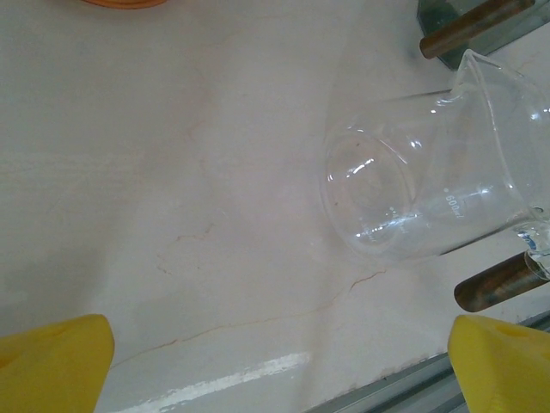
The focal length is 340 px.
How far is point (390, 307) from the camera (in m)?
0.24
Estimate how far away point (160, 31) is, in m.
0.19
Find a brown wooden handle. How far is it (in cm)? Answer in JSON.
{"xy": [510, 279], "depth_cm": 19.1}
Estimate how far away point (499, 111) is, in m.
0.14
